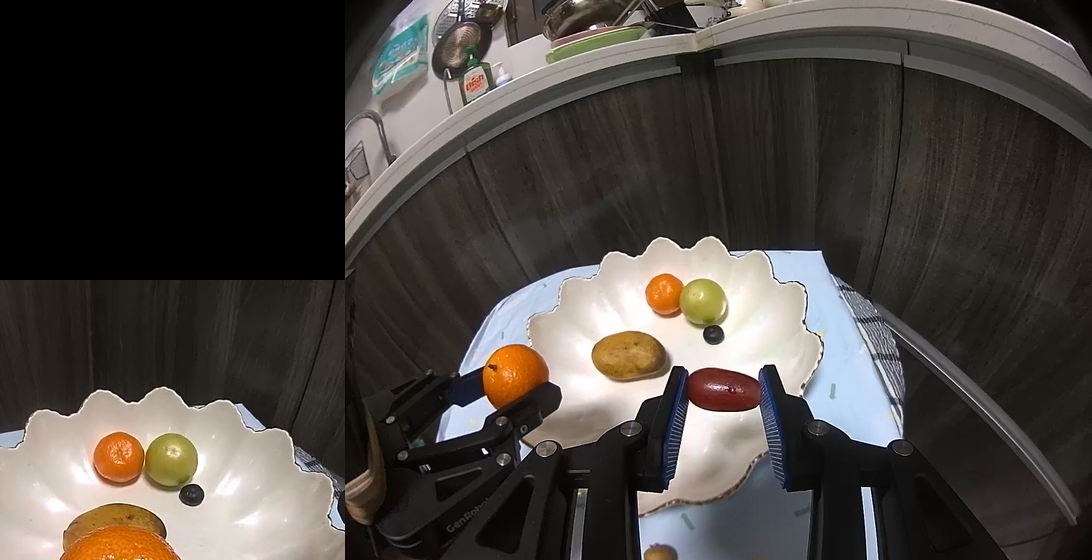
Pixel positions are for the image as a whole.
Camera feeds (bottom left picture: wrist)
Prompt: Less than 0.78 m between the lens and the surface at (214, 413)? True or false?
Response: True.

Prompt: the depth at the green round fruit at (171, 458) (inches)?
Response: Approx. 11.0 in.

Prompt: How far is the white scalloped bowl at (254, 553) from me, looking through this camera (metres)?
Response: Approx. 0.249 m.

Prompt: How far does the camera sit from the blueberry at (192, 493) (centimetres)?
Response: Approx. 28.5 cm.

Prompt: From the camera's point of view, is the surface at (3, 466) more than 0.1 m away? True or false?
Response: True.

